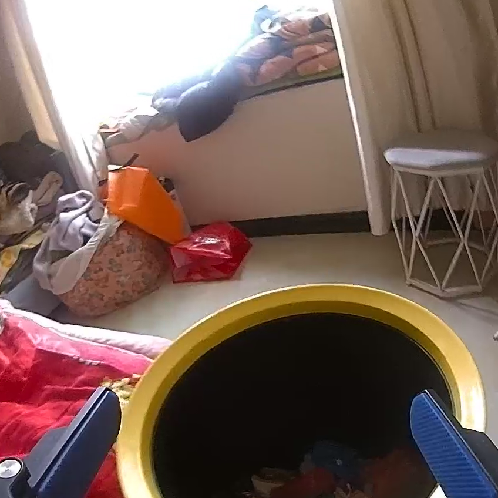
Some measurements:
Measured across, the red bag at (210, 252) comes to 0.357 metres.
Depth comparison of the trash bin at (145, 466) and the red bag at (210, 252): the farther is the red bag.
